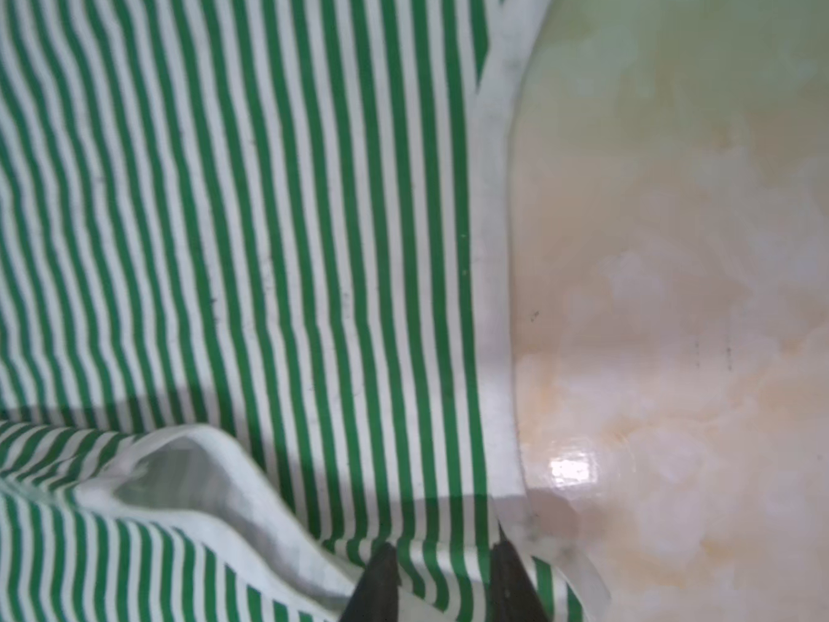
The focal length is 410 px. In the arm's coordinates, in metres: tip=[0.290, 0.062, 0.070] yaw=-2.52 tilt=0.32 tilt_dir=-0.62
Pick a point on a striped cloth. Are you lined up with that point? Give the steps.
Striped cloth: pixel (163, 156)
Where the gripper would land: (453, 444)
Error right in the picture ≈ -0.101 m
Error up in the picture ≈ 0.098 m
Picture right, in the arm's axes = (cos(yaw), sin(yaw)) = (cos(-2.52), sin(-2.52)) = (-0.813, -0.582)
Picture up, in the arm's axes = (-sin(yaw), cos(yaw)) = (0.582, -0.813)
Move = error right × picture right + error up × picture up = -0.101 × (-0.813, -0.582) + 0.098 × (0.582, -0.813) = (0.139, -0.021) m
Goal = tip + move = (0.290, 0.062) + (0.139, -0.021) = (0.429, 0.041) m
Length of the move = √(0.139² + (-0.021)²) = 0.141 m
Lined up (within 0.02 m)? 0.141 ≥ 0.02, so no
